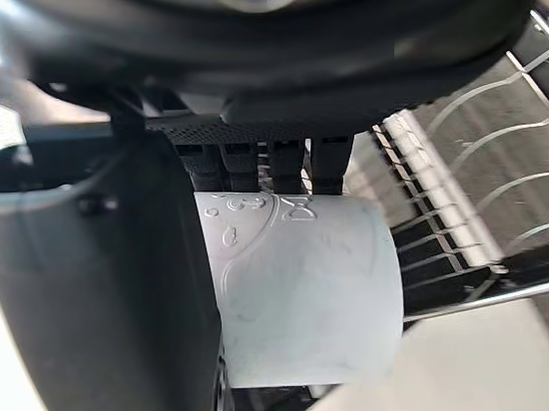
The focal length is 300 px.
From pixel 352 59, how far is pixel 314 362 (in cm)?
8.0

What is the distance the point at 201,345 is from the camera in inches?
2.52

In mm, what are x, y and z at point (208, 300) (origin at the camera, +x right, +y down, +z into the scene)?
(-16, 23, 70)

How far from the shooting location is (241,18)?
41 millimetres

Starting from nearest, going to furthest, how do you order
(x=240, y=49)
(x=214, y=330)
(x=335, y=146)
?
(x=240, y=49), (x=214, y=330), (x=335, y=146)

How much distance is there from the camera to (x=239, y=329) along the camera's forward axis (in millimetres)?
84

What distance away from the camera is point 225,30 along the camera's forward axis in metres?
0.04

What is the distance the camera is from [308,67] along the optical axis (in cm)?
4.7

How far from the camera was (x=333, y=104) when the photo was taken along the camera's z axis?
57mm

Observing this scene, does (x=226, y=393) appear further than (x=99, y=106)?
Yes

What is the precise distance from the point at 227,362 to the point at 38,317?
55 millimetres

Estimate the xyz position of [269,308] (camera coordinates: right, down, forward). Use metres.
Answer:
(-0.002, 0.030, 0.086)

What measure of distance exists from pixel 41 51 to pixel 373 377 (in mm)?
108

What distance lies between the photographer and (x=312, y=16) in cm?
4.2

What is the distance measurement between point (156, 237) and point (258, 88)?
0.03 metres

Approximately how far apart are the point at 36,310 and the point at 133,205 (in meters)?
0.02

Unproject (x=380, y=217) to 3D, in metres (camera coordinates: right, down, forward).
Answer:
(0.037, 0.005, 0.104)

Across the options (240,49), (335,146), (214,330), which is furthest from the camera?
(335,146)

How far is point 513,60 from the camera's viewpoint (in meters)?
0.25

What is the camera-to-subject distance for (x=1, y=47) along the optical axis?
0.139 feet

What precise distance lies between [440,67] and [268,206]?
0.07 meters

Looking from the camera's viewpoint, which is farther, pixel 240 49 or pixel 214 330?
pixel 214 330
